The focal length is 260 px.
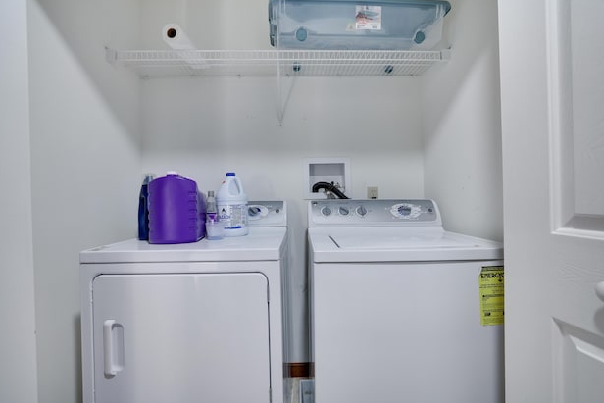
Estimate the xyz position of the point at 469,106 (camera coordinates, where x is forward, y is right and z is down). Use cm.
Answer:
(140, 89, -51)

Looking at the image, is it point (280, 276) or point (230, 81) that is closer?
point (280, 276)

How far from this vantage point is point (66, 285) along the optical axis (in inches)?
42.9

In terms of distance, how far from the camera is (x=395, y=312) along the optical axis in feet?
3.04

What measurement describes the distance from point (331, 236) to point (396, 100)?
1.20 m

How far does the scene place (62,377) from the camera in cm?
106

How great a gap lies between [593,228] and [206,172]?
73.7 inches

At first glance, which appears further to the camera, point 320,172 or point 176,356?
point 320,172

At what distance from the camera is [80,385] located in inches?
46.1

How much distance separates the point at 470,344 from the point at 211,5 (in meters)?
2.43

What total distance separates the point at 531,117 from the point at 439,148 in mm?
938

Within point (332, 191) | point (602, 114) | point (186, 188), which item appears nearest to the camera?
point (602, 114)

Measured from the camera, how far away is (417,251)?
94cm

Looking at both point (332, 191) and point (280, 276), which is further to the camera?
point (332, 191)

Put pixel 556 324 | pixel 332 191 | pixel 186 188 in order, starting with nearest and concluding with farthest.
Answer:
pixel 556 324
pixel 186 188
pixel 332 191

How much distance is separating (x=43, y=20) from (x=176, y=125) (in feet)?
2.78

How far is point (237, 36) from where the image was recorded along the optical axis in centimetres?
183

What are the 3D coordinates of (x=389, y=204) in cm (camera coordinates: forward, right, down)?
(161, 54, 2)

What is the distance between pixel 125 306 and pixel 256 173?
1156 millimetres

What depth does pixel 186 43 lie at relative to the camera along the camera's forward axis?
4.70 feet

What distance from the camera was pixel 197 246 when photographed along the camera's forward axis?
1028 mm

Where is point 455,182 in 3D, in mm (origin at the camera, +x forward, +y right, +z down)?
(1541, 899, -109)

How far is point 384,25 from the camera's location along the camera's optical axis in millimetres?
1438
